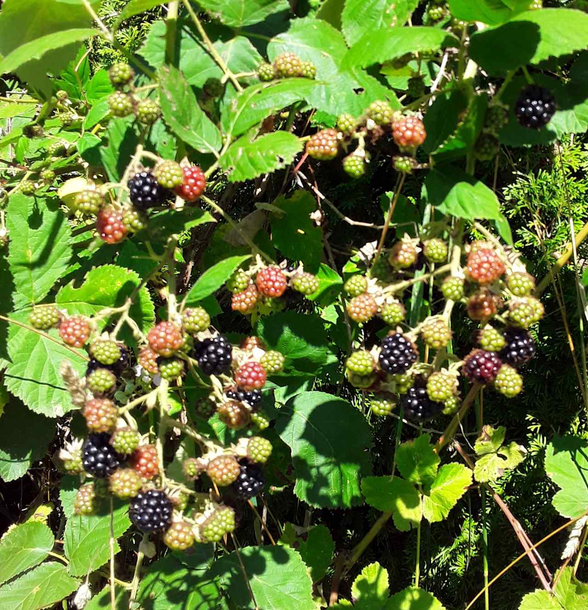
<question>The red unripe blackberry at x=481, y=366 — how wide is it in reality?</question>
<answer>roughly 1.9 cm</answer>
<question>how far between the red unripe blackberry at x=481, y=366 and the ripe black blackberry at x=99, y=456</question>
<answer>My estimate is 18.1 cm.</answer>
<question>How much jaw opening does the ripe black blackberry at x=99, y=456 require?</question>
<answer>That'd be about 1.6 cm.</answer>
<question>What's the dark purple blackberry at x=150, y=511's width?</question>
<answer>The dark purple blackberry at x=150, y=511: about 1.9 cm.</answer>
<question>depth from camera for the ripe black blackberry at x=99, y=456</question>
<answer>Estimated at 42.2 cm.</answer>
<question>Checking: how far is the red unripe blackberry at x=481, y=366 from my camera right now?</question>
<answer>That's 41.7 cm.</answer>
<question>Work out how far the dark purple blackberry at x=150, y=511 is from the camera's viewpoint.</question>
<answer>41.4 cm.</answer>
